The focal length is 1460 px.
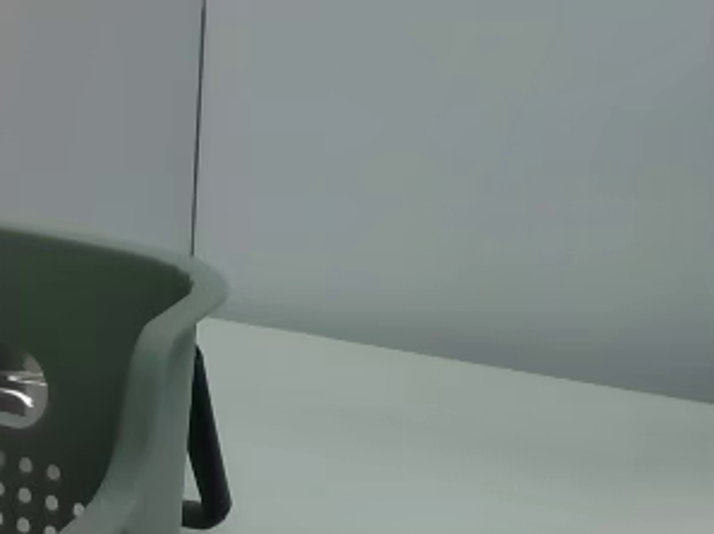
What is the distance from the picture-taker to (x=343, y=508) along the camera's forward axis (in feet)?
2.300

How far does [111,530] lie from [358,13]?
0.659 m

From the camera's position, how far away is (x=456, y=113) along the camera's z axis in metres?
0.942

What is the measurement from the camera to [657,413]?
2.825 ft

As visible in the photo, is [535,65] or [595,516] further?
[535,65]

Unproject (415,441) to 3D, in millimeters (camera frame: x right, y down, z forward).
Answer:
(32, 95, 791)

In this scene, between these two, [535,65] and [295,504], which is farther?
[535,65]

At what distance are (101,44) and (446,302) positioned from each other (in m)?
0.284

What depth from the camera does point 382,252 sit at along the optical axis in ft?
3.198

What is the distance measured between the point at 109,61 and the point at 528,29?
260mm

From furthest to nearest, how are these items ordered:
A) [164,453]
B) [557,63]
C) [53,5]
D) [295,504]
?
[557,63] > [53,5] > [295,504] > [164,453]

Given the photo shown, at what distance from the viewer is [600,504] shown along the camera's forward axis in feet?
2.392

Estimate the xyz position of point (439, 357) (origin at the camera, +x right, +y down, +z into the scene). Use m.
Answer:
(0.053, 0.058, 0.933)

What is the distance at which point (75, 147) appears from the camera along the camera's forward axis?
853 mm

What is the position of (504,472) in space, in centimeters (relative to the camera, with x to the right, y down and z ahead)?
(7.7, 10.7, 76.0)

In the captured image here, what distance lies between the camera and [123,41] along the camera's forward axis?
0.887 m

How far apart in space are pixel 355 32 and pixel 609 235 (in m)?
0.209

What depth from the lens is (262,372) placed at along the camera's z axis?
0.879m

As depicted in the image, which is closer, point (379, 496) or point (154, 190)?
point (379, 496)

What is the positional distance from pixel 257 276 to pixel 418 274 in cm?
11.2

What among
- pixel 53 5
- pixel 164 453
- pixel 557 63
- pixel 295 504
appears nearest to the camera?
pixel 164 453

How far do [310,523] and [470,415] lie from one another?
179 millimetres

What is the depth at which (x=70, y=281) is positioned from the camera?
42.7 centimetres
